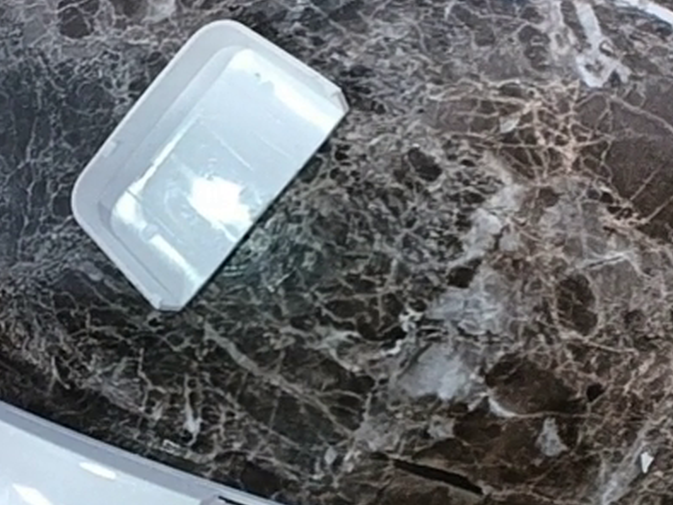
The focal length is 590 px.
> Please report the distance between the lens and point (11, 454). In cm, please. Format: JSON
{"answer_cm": 10.3}
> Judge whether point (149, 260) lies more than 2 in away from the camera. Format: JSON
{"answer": true}
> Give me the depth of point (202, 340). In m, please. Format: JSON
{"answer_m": 0.117}
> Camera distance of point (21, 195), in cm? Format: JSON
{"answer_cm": 13.7}
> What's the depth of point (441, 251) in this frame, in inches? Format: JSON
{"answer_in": 4.3}
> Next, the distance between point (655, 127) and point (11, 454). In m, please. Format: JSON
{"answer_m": 0.147}
